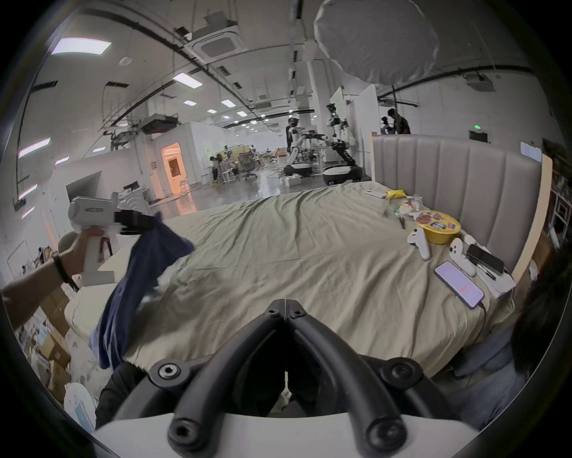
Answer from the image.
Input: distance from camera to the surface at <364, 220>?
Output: 65.3 centimetres
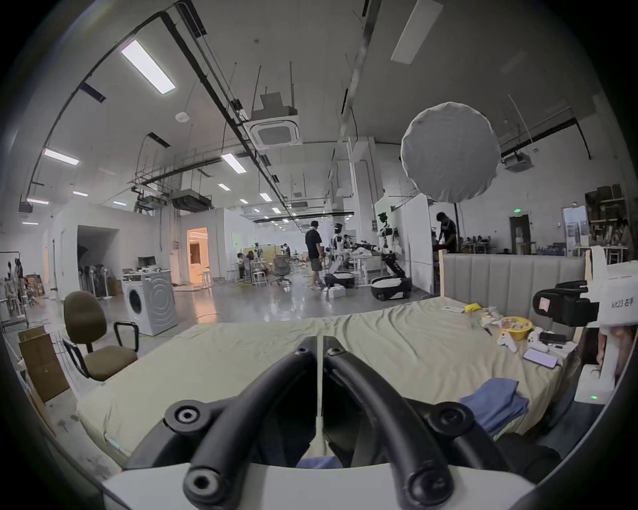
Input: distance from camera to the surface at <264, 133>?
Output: 301.4 centimetres
